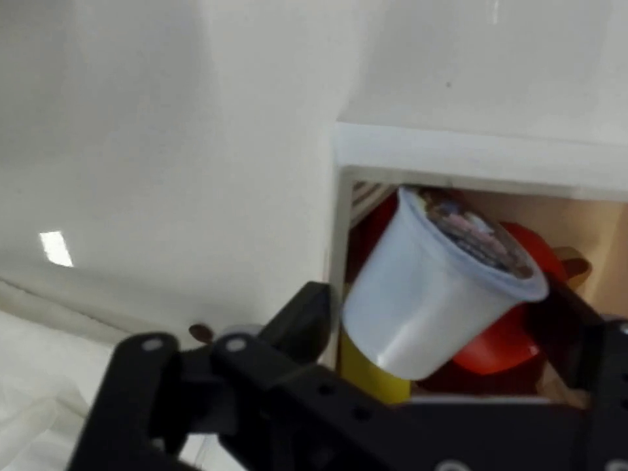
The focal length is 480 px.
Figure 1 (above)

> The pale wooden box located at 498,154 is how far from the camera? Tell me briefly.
Approximately 16.9 centimeters.
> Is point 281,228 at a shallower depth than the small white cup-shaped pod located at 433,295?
no
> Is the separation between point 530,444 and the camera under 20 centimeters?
yes
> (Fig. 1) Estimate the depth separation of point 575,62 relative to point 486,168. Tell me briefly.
About 2.4 centimeters.
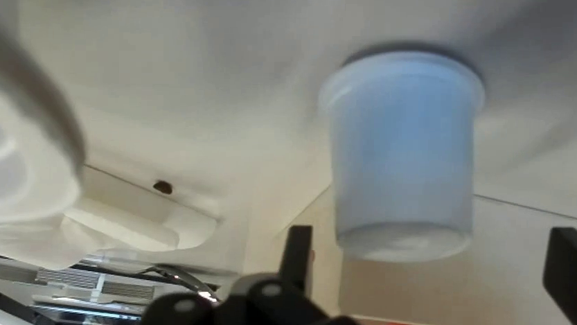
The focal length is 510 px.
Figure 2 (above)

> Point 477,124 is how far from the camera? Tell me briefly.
Somewhere near 17.0 centimeters.
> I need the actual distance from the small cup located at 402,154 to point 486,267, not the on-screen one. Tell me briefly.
It's about 11.9 centimeters.
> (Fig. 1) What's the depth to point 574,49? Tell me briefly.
The depth is 17.8 centimeters.
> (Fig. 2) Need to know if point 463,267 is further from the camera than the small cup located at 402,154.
yes
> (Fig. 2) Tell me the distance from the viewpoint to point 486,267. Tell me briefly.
22.3 centimeters from the camera.
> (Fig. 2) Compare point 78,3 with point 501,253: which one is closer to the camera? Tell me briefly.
Point 78,3, by the look of it.
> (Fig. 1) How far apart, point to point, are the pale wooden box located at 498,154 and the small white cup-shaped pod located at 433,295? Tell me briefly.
Just about 6.6 centimeters.
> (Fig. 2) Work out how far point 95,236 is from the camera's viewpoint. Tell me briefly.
I'd say 32.5 centimeters.
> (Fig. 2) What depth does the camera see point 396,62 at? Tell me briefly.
13.7 centimeters or so.
